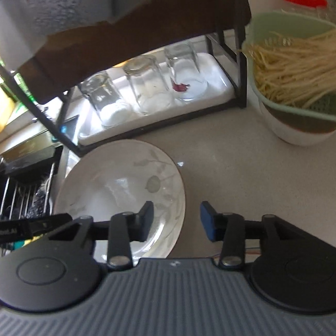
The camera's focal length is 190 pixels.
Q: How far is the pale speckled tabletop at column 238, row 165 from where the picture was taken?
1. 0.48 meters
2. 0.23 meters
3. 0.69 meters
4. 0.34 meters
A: 2
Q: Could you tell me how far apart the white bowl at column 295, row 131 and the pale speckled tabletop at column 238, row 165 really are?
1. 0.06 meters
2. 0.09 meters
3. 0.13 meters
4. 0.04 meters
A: 2
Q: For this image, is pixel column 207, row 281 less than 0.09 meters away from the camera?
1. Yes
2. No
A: 1
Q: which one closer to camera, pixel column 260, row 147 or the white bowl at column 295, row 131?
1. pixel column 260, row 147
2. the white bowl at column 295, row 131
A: 2
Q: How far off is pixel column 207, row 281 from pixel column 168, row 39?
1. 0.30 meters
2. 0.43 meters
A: 1
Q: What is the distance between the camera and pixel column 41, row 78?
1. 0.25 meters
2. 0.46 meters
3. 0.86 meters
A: 1
